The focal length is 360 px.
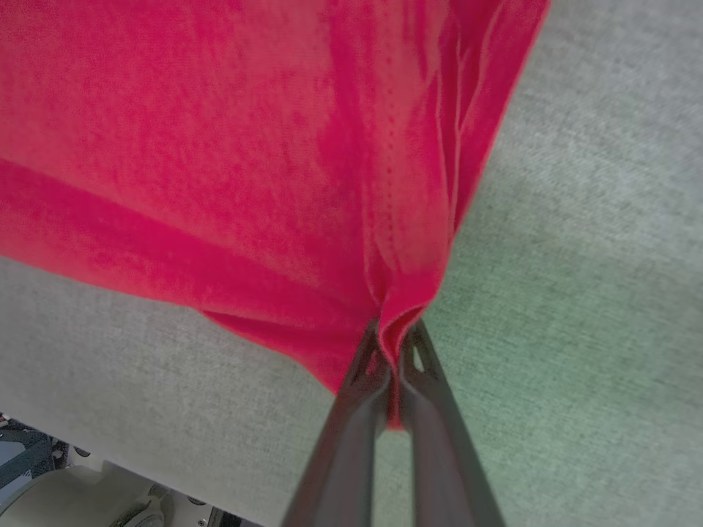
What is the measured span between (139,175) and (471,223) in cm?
9.2

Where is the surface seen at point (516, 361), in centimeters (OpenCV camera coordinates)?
(4.7, 2.8, 10.0)

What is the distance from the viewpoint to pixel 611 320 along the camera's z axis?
92 mm

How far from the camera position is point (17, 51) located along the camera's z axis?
10.2 cm

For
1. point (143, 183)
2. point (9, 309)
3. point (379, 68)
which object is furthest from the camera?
point (9, 309)

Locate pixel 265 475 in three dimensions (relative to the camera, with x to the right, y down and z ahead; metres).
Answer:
(-0.029, 0.073, 0.127)

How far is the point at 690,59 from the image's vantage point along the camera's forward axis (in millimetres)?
78

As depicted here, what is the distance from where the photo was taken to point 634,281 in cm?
8.9

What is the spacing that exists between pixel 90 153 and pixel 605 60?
137 mm

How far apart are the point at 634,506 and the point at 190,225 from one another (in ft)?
0.51

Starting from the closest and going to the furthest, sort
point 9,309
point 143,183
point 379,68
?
point 379,68 < point 143,183 < point 9,309

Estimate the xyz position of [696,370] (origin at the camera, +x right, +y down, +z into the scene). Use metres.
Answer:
(0.096, 0.030, 0.090)

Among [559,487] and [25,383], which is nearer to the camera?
[559,487]

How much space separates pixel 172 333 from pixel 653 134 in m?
0.15

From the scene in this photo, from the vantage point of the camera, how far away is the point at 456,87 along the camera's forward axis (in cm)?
8.3

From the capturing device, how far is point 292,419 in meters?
0.12

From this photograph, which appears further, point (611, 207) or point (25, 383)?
point (25, 383)

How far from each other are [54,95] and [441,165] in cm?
10.6

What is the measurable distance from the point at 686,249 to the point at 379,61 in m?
0.09

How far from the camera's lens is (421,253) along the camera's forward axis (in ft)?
0.29

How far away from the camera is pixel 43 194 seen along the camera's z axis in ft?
0.36

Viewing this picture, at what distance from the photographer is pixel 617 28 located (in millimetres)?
80
